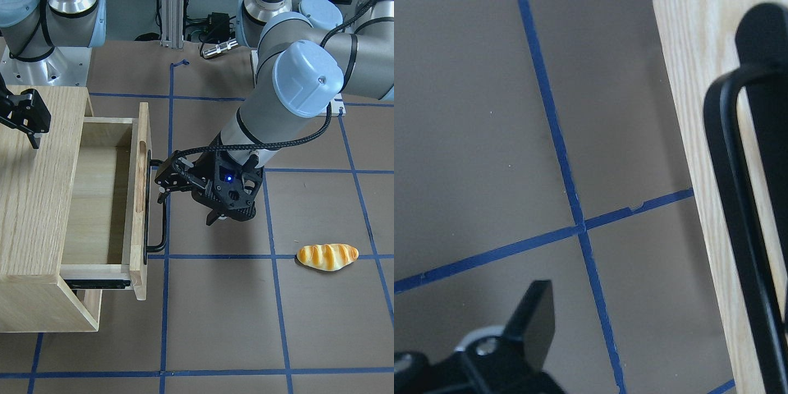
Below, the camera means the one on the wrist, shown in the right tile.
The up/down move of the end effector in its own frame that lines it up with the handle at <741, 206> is 3.8 centimeters up.
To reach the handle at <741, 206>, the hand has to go right.
